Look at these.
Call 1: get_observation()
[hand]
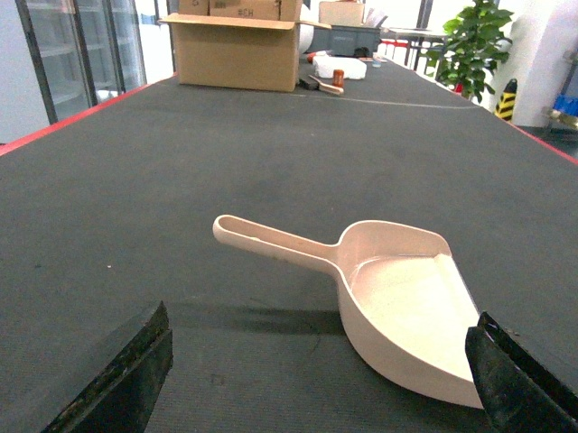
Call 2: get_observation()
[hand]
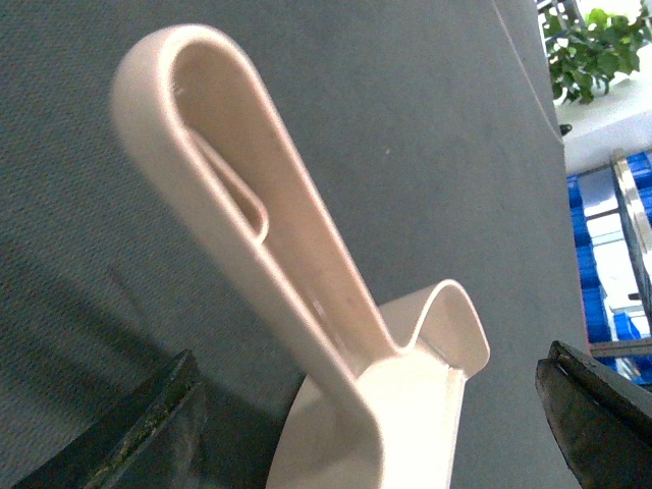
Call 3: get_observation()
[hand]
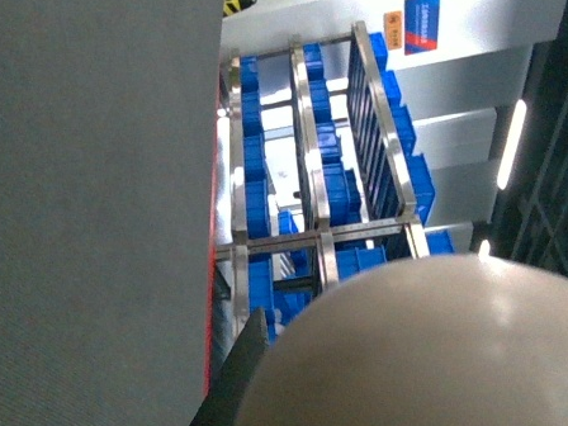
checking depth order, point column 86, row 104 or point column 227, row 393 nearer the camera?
Point column 227, row 393
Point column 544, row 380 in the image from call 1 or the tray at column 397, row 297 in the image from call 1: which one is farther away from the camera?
The tray at column 397, row 297 in the image from call 1
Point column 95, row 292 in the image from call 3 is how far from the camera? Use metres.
0.394 meters
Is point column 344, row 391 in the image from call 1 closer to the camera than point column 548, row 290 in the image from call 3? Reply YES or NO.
NO
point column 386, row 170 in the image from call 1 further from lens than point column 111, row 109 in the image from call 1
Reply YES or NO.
NO
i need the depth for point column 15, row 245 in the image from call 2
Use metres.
0.129 meters
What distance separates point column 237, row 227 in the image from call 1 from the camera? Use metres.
0.354 meters
